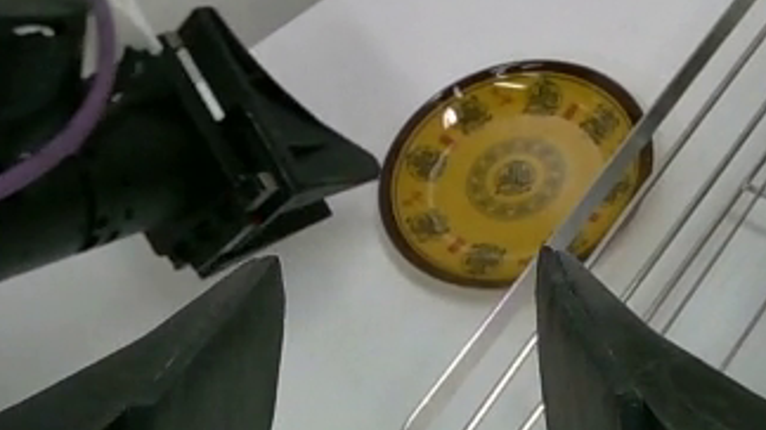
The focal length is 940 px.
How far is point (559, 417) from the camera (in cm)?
12.4
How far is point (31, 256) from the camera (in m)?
0.351
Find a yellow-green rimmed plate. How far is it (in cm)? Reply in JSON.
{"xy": [497, 159], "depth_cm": 52.1}
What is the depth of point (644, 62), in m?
0.536
